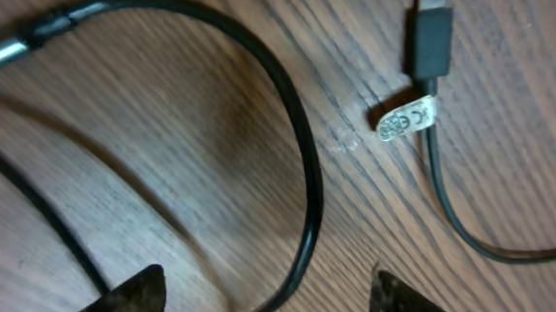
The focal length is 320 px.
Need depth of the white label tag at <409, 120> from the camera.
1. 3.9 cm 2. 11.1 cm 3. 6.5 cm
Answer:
2
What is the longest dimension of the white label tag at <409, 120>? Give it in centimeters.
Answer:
2.1 cm
